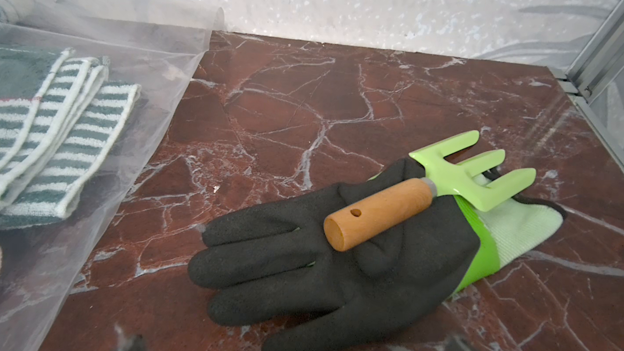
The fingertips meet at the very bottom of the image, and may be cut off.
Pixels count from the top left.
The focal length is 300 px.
Give the end-effector-frame move to the striped green-and-white towel at (2,124), all three parts.

22.7 cm left; 2.1 cm up; 15.7 cm forward

